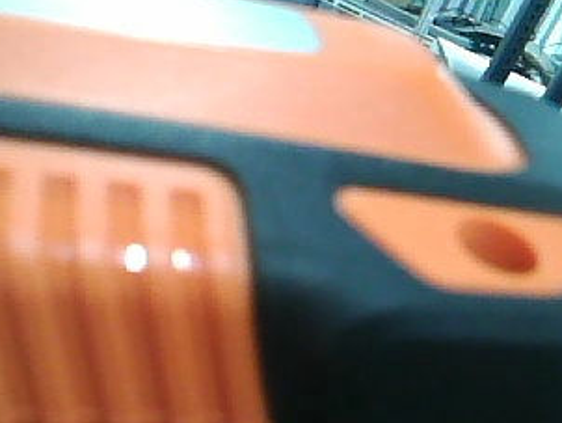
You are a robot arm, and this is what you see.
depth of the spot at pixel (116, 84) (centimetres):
6.5
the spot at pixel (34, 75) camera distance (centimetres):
6.3
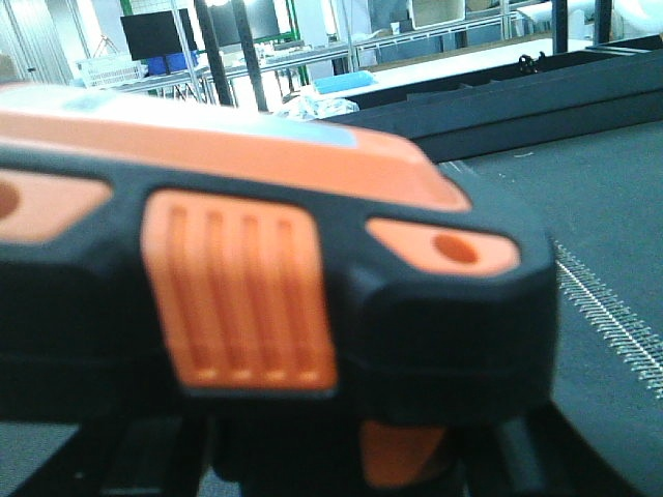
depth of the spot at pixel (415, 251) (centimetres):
6.2
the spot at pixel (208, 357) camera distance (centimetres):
6.3
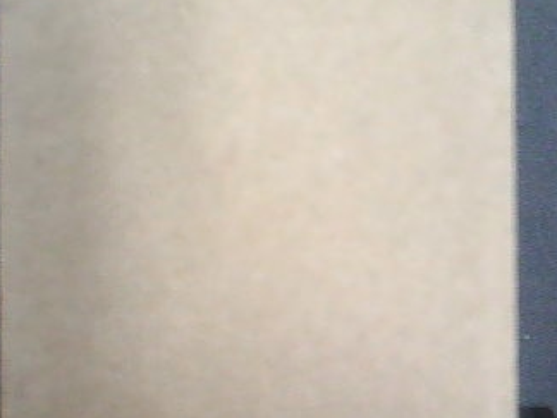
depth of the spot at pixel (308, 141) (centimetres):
8.2
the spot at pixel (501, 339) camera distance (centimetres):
8.2
